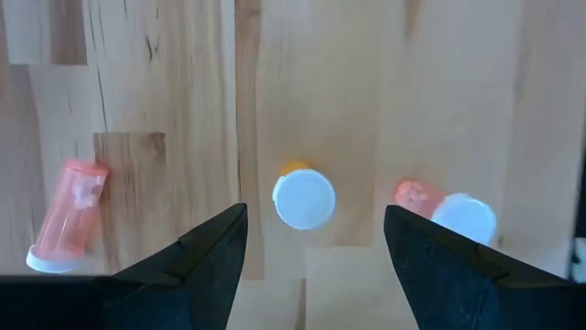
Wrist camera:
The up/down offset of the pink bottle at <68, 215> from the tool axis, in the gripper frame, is 3.4 centimeters down.
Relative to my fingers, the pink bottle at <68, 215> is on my left.
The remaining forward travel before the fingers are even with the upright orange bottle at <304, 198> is 2.5 centimeters.
